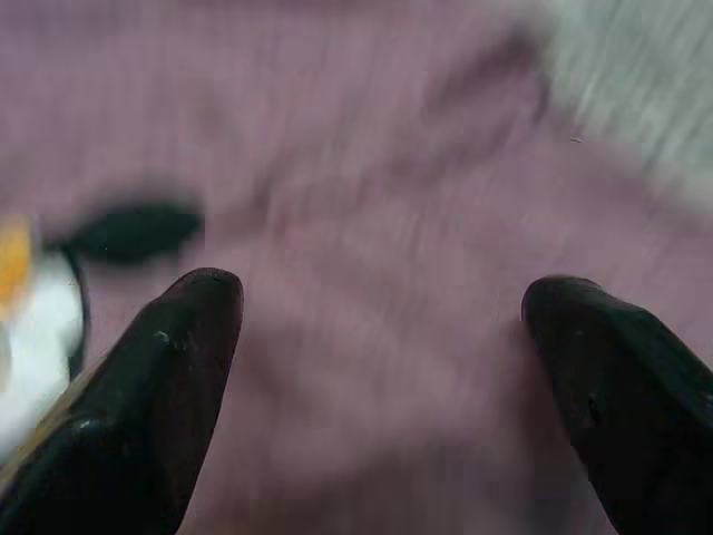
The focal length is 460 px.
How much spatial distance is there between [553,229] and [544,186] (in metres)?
0.02

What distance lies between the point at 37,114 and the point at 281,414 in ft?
0.53

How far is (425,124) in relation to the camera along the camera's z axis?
0.15 m

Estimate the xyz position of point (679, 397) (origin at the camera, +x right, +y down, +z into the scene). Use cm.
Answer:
(4.1, 1.7, 5.7)

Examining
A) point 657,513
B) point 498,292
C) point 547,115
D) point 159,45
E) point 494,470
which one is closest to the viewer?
point 657,513

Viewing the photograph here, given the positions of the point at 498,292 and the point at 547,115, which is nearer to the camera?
the point at 498,292

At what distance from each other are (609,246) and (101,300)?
0.15 metres

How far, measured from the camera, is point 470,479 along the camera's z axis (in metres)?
0.10

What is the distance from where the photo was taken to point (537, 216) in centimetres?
12.9

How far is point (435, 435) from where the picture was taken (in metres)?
0.10

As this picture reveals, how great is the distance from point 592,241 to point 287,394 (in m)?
0.09

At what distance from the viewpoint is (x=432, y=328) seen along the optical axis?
0.11m

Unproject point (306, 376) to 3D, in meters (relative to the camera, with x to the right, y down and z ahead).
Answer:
(-0.013, 0.026, 0.109)

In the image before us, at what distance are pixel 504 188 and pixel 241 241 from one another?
8.1 cm

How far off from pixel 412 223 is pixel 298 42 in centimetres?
10.8

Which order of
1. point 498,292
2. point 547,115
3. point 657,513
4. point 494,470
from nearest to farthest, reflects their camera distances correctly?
point 657,513 → point 494,470 → point 498,292 → point 547,115

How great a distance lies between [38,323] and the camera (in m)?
0.13

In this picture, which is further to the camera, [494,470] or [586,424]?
[494,470]

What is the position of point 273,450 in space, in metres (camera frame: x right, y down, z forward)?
(-0.019, 0.041, 0.100)

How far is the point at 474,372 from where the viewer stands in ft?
0.34

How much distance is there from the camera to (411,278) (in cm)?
12.1

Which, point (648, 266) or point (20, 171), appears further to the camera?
point (20, 171)

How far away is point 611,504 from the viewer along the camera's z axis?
70mm
